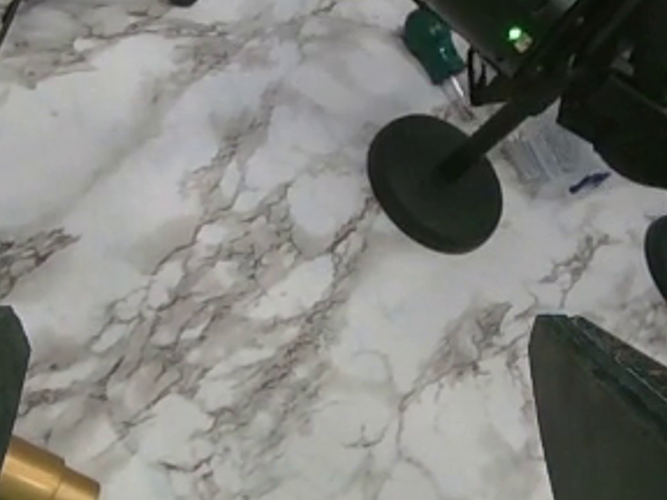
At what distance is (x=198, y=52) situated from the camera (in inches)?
23.93

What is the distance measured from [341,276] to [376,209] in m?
0.07

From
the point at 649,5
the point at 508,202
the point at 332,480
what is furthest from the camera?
the point at 508,202

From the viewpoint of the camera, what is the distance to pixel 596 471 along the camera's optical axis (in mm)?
118

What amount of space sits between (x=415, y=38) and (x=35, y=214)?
1.135 ft

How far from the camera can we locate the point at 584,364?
124 millimetres

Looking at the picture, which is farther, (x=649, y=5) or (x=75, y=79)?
(x=75, y=79)

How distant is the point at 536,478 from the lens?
58.6 cm

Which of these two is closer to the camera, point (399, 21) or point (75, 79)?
point (75, 79)

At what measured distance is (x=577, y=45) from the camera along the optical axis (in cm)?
33.8

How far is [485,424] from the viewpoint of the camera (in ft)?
1.92

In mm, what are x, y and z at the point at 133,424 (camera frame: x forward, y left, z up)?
(469, 103, -90)

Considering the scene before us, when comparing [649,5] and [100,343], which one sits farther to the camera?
[100,343]

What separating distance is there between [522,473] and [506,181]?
9.10 inches

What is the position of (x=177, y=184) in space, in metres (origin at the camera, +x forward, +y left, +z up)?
(0.550, 0.095, 0.040)

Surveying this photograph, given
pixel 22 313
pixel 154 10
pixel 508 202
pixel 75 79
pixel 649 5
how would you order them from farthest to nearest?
pixel 508 202 → pixel 154 10 → pixel 75 79 → pixel 22 313 → pixel 649 5

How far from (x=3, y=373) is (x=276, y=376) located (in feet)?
1.28

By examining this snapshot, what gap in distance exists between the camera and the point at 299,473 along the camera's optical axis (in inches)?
19.85

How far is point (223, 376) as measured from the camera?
50.7cm

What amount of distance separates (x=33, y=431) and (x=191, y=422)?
0.08 metres

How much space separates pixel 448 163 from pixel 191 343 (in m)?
0.24

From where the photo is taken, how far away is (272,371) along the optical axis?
20.63 inches

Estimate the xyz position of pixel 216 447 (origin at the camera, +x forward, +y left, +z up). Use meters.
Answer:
(0.486, 0.062, -0.105)
